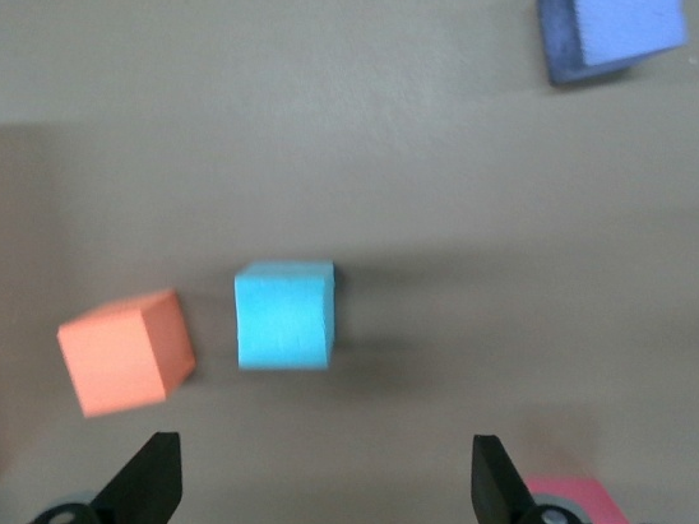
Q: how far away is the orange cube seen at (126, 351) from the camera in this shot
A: About 32.9 centimeters.
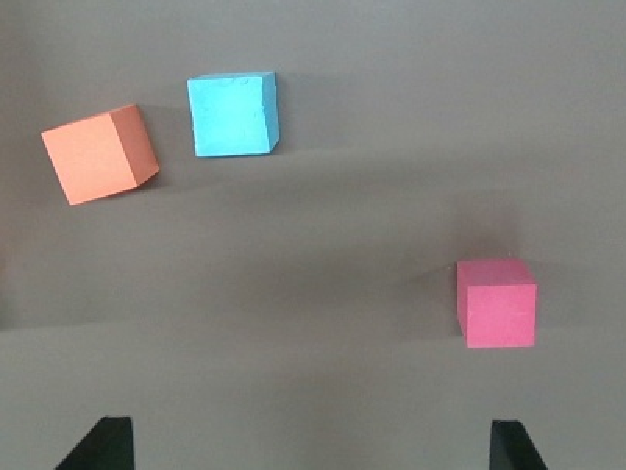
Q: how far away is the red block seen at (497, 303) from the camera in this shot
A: About 51.0 centimeters.
